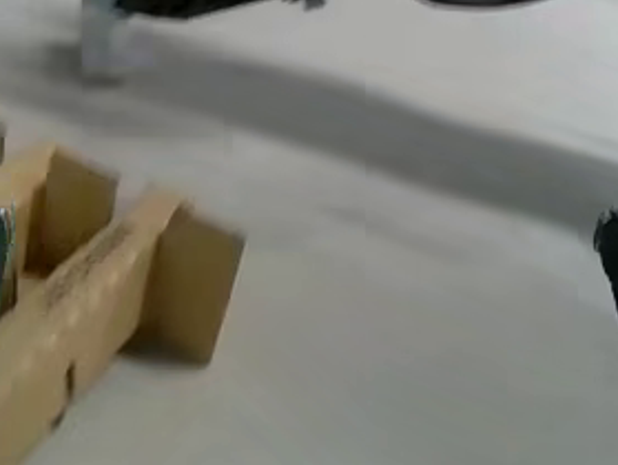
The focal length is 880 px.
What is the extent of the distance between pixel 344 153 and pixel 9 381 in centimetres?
20.6

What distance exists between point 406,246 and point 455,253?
0.019 m

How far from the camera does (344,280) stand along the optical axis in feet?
1.025

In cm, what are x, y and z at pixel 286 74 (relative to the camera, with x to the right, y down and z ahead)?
(-1.1, -7.7, 42.3)

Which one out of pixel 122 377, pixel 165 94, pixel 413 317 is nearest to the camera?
pixel 122 377

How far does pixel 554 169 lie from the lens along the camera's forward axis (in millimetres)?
404

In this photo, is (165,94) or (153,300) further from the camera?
(165,94)

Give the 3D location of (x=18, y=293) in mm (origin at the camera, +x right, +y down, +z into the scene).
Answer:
(-90, 19, 267)

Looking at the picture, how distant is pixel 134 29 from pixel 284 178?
0.438ft

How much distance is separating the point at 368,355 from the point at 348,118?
5.86 inches

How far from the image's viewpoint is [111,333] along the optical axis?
24.7 centimetres

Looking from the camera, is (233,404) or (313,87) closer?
(233,404)

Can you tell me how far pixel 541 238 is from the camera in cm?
35.9

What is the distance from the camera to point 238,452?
245 millimetres

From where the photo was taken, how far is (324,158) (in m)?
0.374

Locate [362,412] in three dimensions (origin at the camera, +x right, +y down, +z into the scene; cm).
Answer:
(1.5, 5.3, 26.5)

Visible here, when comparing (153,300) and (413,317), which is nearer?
(153,300)

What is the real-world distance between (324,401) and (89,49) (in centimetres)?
19.9

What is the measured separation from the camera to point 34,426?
8.71 inches

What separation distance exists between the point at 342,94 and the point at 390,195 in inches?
3.16

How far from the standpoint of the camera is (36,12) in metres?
0.426

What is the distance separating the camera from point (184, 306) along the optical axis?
0.262 metres

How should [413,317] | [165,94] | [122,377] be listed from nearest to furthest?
[122,377] < [413,317] < [165,94]
